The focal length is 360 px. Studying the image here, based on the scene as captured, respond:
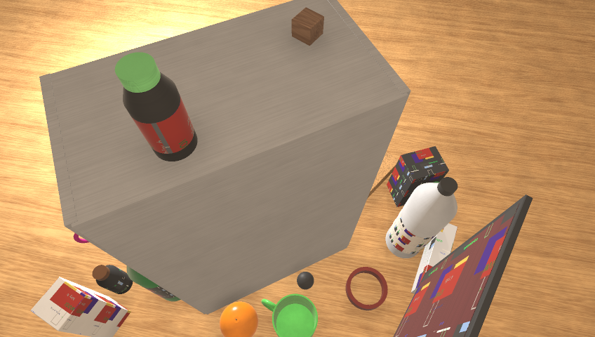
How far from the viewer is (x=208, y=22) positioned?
1.30 metres

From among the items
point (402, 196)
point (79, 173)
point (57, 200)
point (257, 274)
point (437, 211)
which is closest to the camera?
point (79, 173)

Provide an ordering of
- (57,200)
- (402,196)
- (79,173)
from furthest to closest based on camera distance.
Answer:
1. (57,200)
2. (402,196)
3. (79,173)

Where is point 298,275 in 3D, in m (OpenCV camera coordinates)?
(0.002, 0.246, 0.834)

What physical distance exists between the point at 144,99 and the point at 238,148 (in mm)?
106

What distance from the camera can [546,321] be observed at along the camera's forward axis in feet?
2.66

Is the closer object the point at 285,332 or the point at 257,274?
the point at 257,274

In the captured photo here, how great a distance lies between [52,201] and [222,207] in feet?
2.52

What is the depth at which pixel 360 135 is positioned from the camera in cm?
43.0

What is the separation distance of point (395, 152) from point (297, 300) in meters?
0.50

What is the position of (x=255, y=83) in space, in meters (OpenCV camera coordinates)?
(-0.048, -0.096, 0.409)

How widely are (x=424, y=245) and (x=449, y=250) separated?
0.06m

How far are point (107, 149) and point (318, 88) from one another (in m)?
0.23

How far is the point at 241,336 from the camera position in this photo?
739 mm

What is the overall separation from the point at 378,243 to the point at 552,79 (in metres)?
0.82

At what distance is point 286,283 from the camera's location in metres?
0.85

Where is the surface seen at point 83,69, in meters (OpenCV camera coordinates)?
(-0.247, -0.114, 0.419)

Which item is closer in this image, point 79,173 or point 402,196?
point 79,173

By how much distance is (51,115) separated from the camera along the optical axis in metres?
0.39

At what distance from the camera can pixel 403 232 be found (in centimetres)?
77.7

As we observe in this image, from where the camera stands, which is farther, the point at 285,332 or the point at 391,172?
the point at 391,172

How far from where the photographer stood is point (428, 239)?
0.76 m

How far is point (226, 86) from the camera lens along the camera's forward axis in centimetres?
40.7
